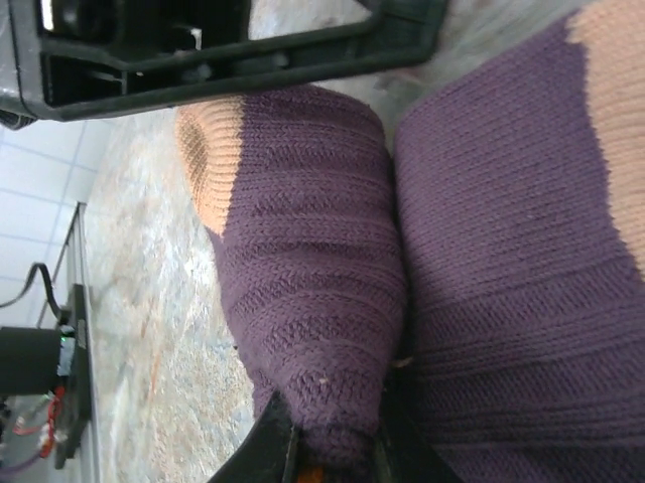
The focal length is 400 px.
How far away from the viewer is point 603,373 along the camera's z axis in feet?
0.211

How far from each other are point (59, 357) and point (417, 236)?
0.400 meters

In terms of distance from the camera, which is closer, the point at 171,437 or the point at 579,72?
the point at 579,72

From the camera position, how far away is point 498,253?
3.17 inches

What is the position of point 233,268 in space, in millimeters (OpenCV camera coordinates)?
(-20, 6, 87)

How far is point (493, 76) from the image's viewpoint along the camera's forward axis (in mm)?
88

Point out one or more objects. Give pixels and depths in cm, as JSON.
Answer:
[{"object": "sock", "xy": [312, 283], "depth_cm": 7.9}]

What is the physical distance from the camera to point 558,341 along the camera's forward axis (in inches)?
2.74

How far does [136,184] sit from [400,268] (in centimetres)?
34.2

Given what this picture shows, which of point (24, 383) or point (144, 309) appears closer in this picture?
point (144, 309)

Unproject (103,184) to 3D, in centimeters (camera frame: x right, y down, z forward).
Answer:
(-28.8, -7.4, 50.5)

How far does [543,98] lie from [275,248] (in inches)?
2.47

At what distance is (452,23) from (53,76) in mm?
103

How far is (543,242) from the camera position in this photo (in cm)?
7.5

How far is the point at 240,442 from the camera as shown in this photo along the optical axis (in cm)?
15.1

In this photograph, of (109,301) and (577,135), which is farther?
(109,301)

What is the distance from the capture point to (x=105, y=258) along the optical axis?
40.6 centimetres

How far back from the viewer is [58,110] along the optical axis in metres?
0.075
